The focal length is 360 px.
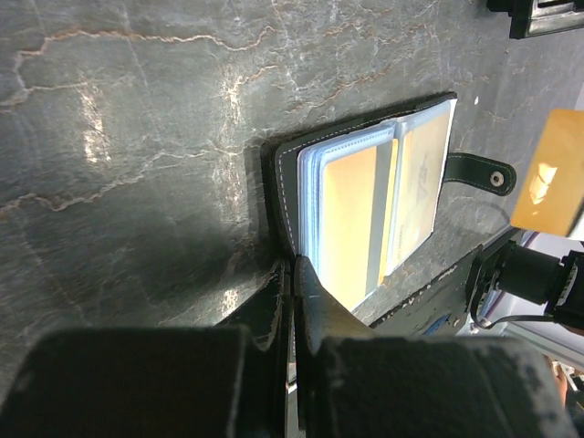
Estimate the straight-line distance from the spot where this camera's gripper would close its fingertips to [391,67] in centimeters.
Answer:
10.6

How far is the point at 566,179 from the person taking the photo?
0.227 m

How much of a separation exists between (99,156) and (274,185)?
2.33 inches

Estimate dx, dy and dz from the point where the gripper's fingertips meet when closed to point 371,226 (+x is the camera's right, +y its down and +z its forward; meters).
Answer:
(0.039, -0.016, 0.030)

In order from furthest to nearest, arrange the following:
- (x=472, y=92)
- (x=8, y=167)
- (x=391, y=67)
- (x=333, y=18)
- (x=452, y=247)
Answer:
(x=452, y=247) > (x=472, y=92) > (x=391, y=67) > (x=333, y=18) > (x=8, y=167)

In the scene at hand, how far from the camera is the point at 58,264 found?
90mm

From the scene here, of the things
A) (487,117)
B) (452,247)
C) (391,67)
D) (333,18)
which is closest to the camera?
(333,18)

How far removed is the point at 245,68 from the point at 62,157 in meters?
0.058

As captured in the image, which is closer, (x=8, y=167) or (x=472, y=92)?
(x=8, y=167)

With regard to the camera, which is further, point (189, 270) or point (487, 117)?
point (487, 117)

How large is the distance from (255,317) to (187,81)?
0.067 metres

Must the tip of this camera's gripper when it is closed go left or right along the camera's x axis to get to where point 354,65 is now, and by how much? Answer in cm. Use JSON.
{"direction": "right", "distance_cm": 2.6}

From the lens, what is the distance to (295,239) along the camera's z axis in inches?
5.64

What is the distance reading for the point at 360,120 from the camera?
161 millimetres

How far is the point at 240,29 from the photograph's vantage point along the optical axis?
0.351ft

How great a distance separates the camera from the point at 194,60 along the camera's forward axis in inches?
3.92

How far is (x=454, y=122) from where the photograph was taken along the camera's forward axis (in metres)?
0.243

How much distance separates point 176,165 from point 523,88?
35.8 cm

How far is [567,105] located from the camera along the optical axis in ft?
1.740

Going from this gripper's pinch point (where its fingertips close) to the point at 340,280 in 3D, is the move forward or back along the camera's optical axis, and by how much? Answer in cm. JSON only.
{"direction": "forward", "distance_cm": 2.5}

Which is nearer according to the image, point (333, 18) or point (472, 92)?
point (333, 18)

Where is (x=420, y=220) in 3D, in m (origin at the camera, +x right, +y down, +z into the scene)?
(0.077, 0.000, 0.225)

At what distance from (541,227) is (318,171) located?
0.198m

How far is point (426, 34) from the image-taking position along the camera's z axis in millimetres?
183

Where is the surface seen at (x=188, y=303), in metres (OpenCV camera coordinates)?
(-0.038, 0.029, 0.125)

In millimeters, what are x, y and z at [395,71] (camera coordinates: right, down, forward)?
(48, -72, 173)

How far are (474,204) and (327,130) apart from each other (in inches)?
9.75
